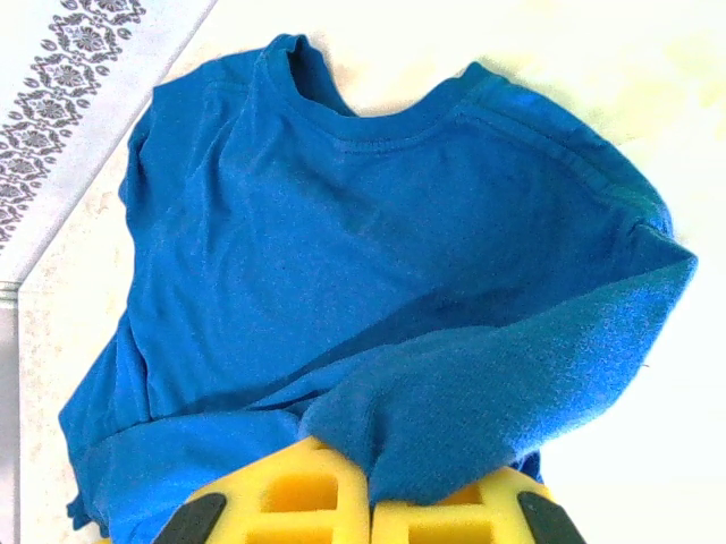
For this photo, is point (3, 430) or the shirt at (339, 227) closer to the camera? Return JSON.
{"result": "shirt at (339, 227)"}
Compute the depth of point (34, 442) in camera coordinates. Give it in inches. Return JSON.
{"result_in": 25.7}
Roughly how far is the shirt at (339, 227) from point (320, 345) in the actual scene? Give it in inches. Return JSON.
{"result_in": 3.1}
